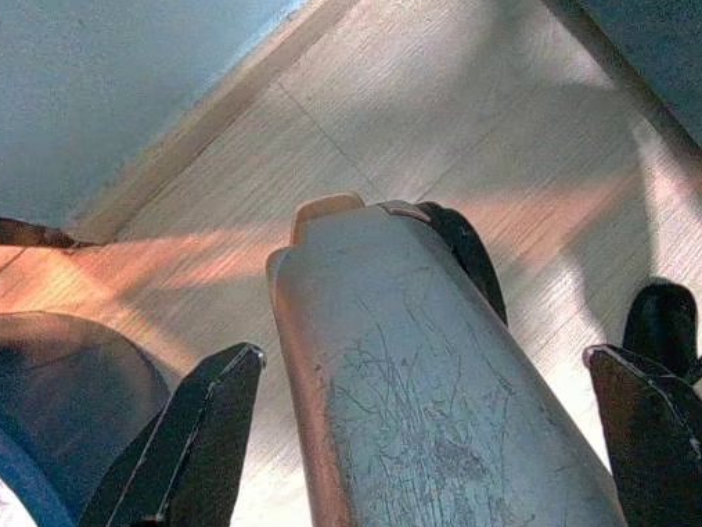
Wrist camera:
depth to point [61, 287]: 582 mm
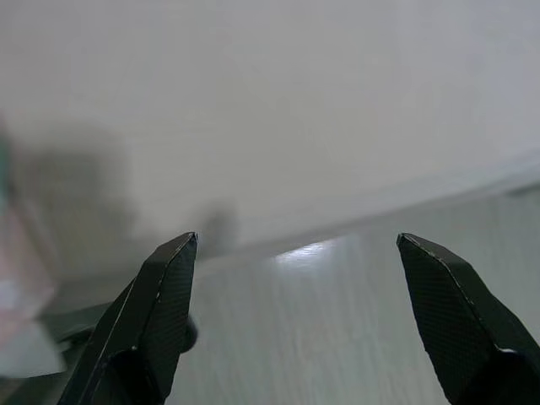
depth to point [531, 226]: 836 mm
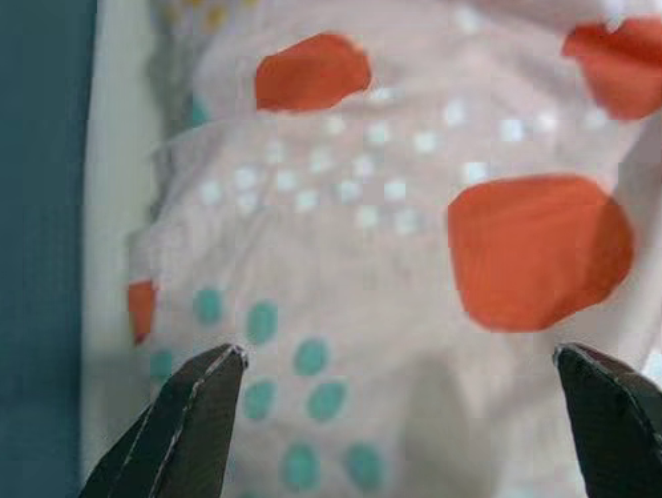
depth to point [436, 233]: 186 mm
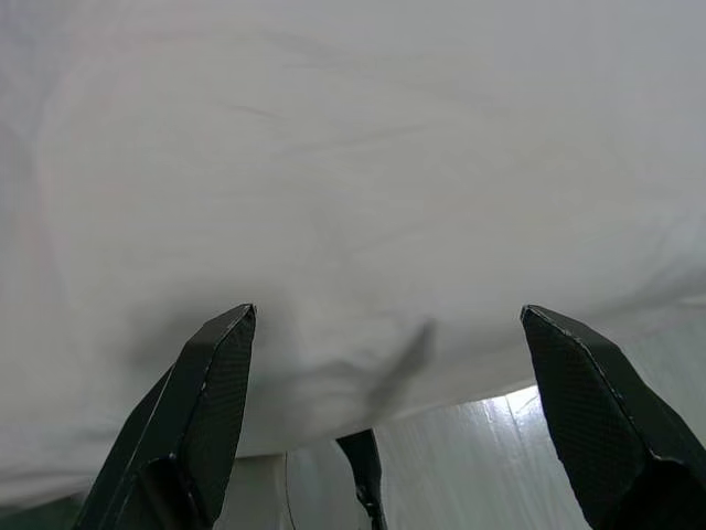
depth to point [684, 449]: 66 mm
